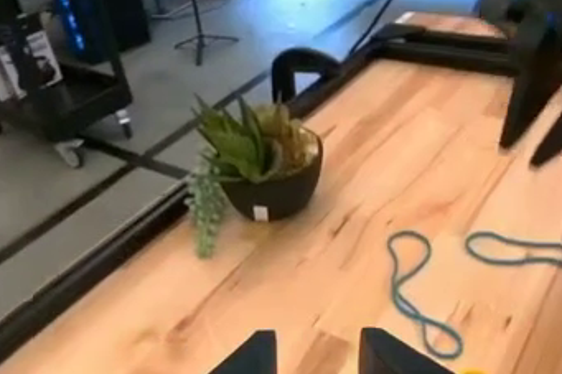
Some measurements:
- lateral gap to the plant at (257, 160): Left 2.5 cm.
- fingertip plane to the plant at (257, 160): 34.7 cm.
